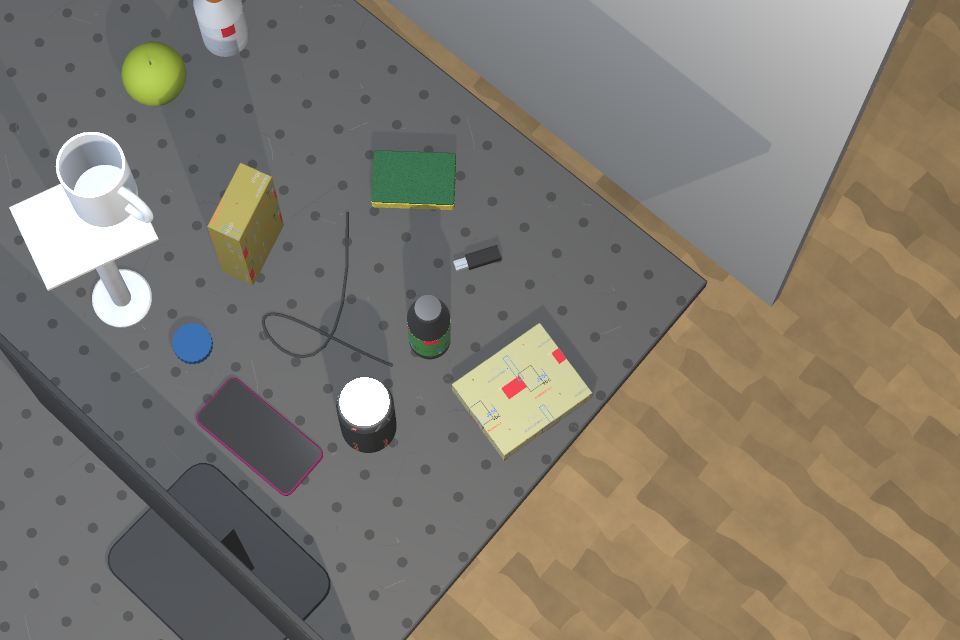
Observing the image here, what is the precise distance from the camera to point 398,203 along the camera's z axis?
3.039 metres

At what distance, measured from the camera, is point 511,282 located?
9.960 ft

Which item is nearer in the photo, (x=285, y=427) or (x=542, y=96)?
(x=285, y=427)

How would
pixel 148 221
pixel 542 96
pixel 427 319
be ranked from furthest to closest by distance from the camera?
1. pixel 542 96
2. pixel 427 319
3. pixel 148 221

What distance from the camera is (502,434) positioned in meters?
2.957

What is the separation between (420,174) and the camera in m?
3.040

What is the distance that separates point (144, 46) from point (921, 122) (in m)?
1.471

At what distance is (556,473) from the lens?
3887 millimetres

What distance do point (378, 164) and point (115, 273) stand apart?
1.152 feet

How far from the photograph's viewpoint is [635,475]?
153.04 inches

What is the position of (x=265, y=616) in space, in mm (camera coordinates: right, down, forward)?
(-237, 328, 2842)

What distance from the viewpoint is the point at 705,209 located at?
378.8 centimetres

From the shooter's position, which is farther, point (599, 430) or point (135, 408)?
point (599, 430)

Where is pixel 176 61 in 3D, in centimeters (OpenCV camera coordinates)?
(-35.9, -30.6, 304.1)

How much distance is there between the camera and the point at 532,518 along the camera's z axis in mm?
3870

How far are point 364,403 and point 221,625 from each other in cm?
31.0

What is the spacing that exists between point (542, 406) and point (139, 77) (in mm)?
614

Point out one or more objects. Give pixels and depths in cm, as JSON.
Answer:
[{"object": "phone", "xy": [259, 436], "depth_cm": 298.0}, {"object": "bottle", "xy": [429, 327], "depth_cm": 289.6}]
